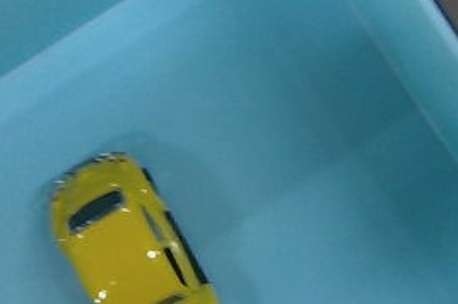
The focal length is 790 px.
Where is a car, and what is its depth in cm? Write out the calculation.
Position in the image: (144, 280)
Opposite edges: (91, 298), (187, 247)
Span in pixels = sqrt((187 - 91)^2 + (298 - 247)^2) = 109 px
True span: about 4.6 cm
Distance = focal length * true span / span in pixels = 790 * 4.6 / 109 = 33.3 cm
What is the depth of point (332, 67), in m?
0.39
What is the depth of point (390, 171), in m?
0.38
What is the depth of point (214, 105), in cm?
38.3
